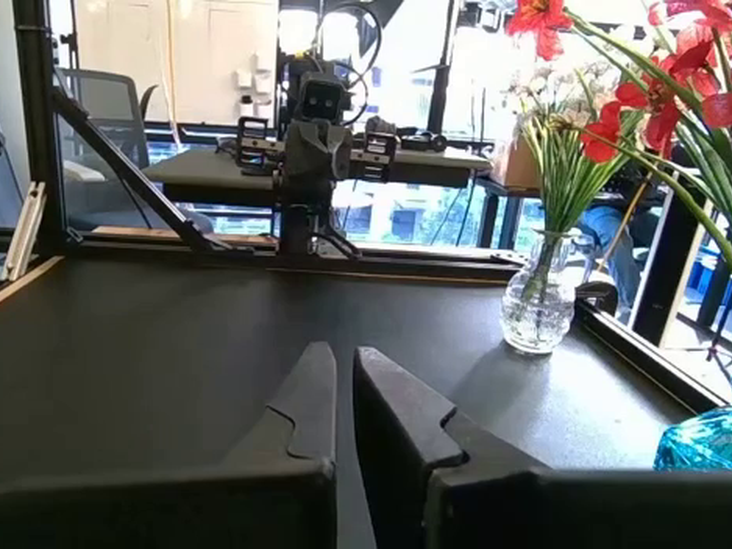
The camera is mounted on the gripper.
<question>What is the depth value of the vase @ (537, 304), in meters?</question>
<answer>0.533</answer>
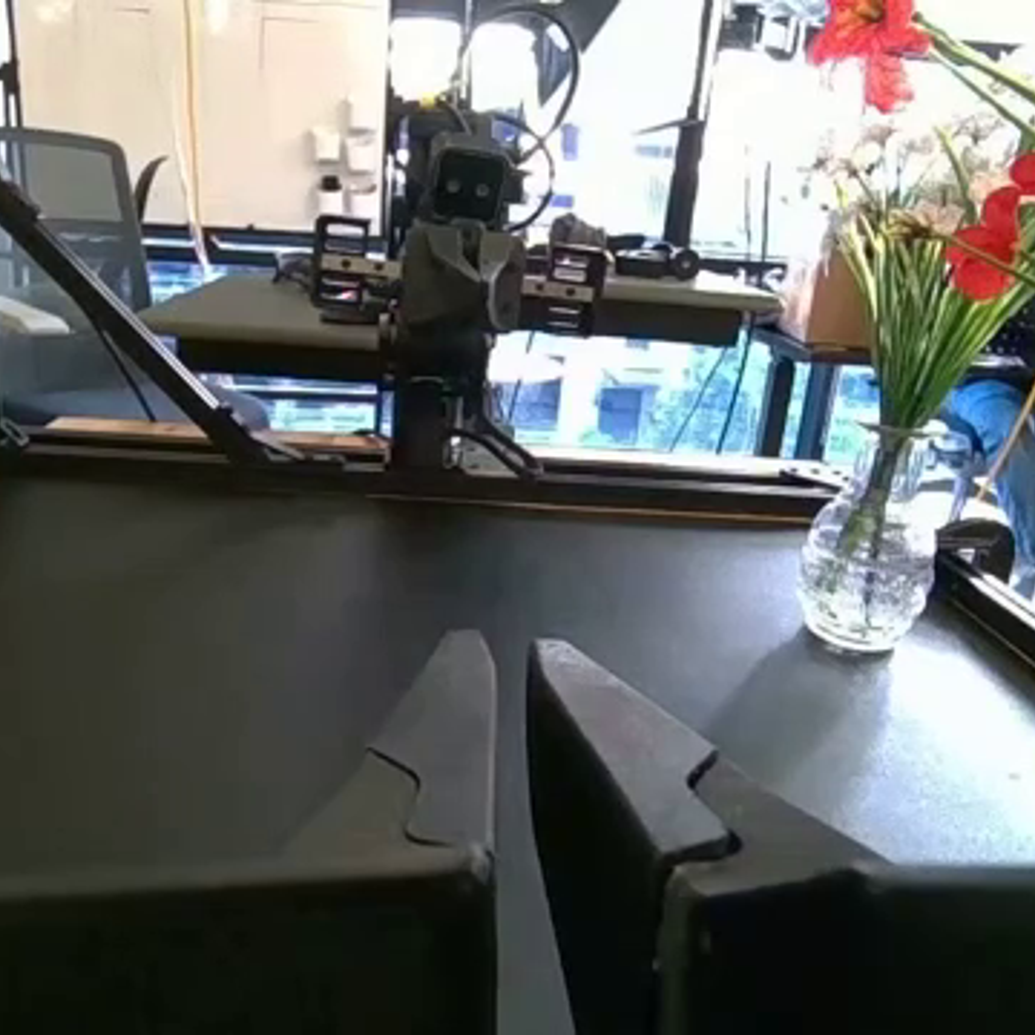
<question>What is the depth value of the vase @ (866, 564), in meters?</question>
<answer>0.533</answer>
